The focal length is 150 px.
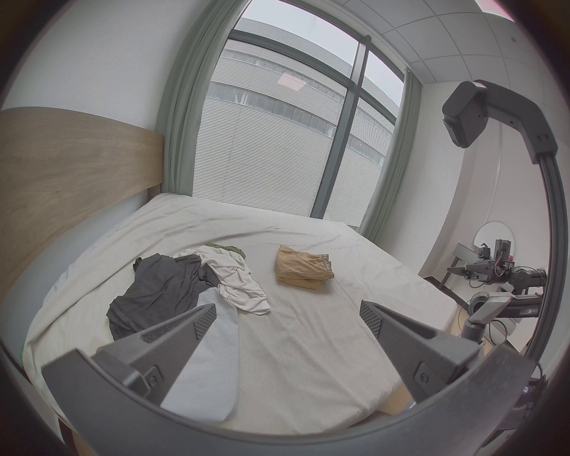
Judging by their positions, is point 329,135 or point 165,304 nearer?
point 165,304

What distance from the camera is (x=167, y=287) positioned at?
0.33 meters

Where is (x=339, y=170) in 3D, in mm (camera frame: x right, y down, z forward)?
(617, -641, 1604)

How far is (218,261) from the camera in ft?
1.59

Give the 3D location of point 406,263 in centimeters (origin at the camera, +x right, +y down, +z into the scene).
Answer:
(161.2, 47.1, 167.3)

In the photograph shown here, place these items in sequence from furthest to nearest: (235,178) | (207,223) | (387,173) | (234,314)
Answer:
1. (387,173)
2. (235,178)
3. (207,223)
4. (234,314)

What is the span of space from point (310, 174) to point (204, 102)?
1220 millimetres

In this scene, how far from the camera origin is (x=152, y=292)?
294mm

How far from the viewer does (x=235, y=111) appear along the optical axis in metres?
1.11

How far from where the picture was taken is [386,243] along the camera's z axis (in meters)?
1.95

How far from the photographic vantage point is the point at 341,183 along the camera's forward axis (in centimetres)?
167.2

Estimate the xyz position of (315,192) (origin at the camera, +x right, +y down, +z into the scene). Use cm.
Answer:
(35.9, -41.1, 171.3)

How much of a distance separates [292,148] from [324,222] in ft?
2.68

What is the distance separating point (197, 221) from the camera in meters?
0.79

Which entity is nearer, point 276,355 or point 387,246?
point 276,355

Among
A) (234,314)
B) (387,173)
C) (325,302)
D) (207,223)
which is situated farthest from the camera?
(387,173)

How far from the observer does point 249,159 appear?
133.0 centimetres

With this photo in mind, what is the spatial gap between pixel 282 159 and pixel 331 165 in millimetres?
548

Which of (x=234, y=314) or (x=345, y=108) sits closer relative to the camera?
(x=234, y=314)

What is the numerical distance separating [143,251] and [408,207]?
8.341ft

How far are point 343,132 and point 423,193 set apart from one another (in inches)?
50.98

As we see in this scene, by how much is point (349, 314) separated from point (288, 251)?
0.38m

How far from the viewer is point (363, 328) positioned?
422 millimetres
